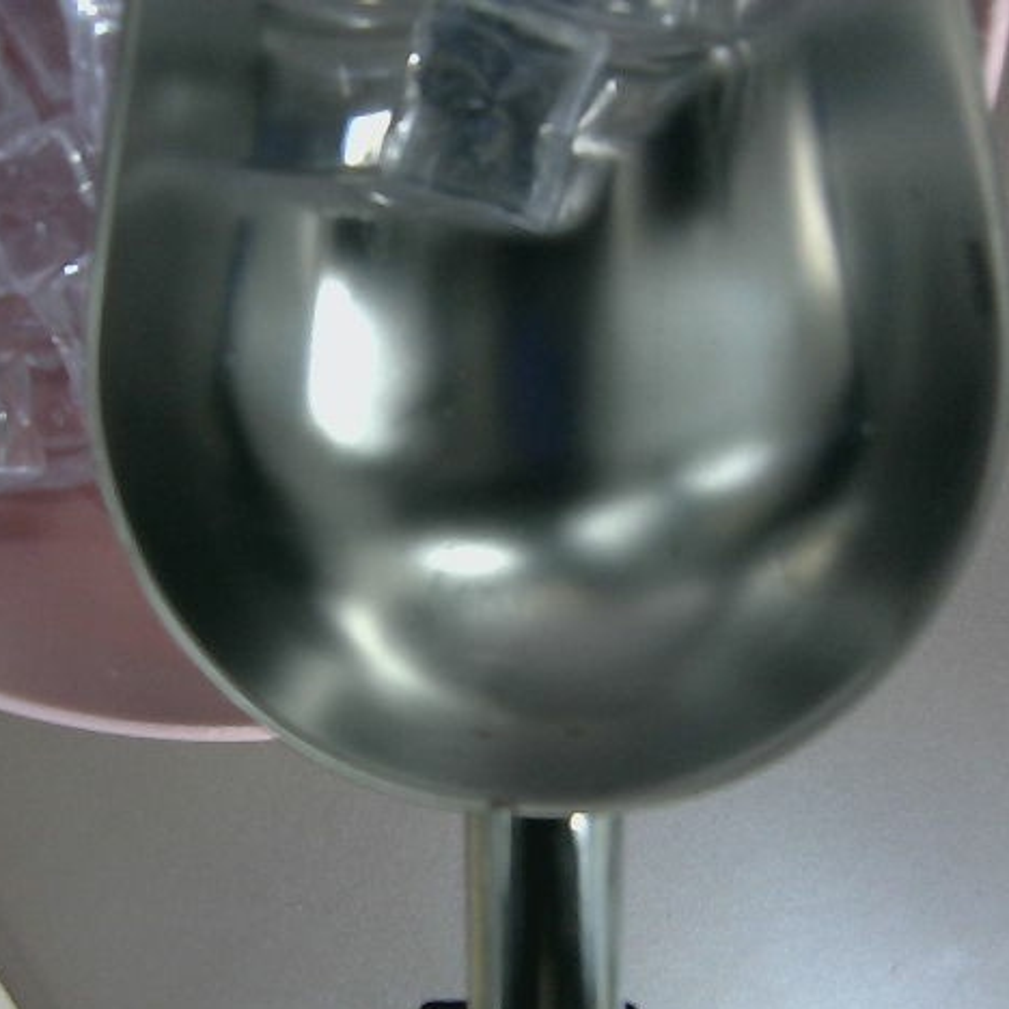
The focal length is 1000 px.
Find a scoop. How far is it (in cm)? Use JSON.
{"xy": [542, 527], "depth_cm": 12.6}
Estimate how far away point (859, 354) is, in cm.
11.7
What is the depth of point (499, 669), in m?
0.117
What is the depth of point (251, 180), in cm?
12.5
